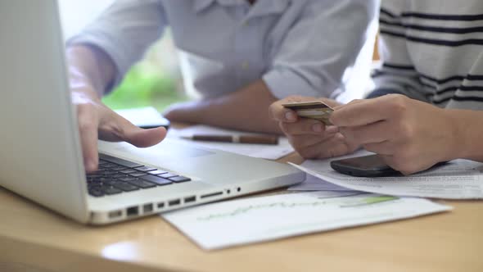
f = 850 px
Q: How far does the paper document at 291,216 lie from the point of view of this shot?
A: Approx. 754 millimeters
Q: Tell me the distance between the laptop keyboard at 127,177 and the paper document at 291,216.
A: Approx. 170 millimeters
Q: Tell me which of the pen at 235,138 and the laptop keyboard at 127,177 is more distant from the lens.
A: The pen
